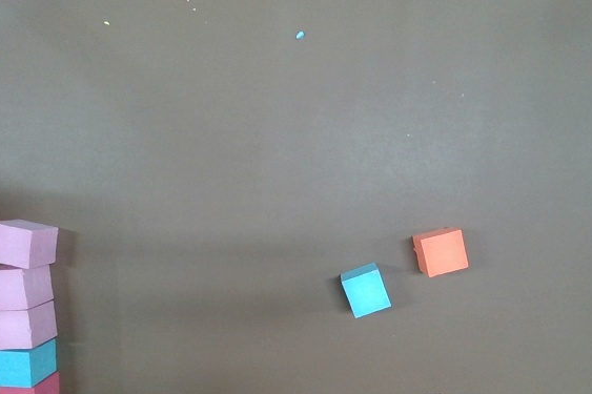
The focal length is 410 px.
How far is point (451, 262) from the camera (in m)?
0.605
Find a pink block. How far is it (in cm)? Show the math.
Location: (19, 289)
Opposite edges: (23, 269), (23, 309)
Size in the image = 309 - 269 = 40 px
True size ~ 6.1 cm
Depth = focal length * true size / size in the image = 410 * 6.1 / 40 = 62.5 cm
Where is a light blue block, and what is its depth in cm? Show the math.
Location: (19, 368)
Opposite edges: (21, 350), (29, 386)
Size in the image = sqrt((29 - 21)**2 + (386 - 350)**2) = 37 px
True size ~ 5.9 cm
Depth = focal length * true size / size in the image = 410 * 5.9 / 37 = 65.4 cm
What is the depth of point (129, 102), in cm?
62.2
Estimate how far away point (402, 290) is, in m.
0.670
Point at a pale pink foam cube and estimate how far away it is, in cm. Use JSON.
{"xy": [24, 244], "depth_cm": 59.3}
